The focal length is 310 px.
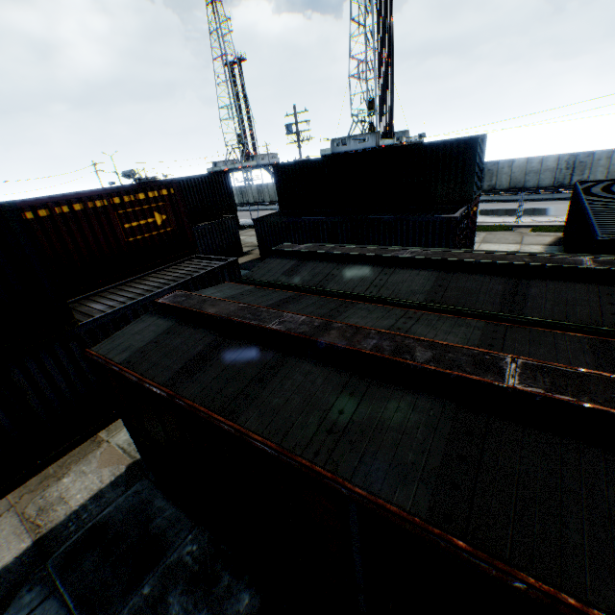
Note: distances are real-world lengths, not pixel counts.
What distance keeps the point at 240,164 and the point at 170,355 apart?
64903mm

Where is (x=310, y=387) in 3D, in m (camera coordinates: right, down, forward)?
(0.04, 0.92, 3.54)

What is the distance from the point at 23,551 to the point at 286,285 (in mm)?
7225

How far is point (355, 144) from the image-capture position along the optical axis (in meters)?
42.3

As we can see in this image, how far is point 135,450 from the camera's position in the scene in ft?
25.4

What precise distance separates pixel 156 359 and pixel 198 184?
19.8 m

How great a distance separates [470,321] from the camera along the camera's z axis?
179 inches

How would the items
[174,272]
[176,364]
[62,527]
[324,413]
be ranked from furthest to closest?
[174,272], [62,527], [176,364], [324,413]

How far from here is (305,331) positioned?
424cm

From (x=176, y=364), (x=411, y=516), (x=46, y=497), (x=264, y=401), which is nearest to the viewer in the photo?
(x=411, y=516)

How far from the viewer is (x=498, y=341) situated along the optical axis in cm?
388

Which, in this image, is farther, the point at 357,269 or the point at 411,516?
the point at 357,269

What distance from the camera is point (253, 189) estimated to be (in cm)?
5134

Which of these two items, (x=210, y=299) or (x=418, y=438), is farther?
(x=210, y=299)

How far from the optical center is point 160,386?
4105 millimetres

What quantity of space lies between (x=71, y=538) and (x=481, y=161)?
2033 cm

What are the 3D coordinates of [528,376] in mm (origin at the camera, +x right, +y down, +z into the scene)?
(2105, 653, 2922)

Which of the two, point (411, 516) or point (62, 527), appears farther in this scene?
point (62, 527)

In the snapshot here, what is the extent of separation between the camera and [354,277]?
6566mm

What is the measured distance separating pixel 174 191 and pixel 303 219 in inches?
303

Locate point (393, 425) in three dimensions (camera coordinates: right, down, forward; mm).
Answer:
(818, 1119, 2924)

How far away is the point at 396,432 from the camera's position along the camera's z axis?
2.85 metres

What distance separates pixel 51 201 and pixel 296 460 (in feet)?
34.4
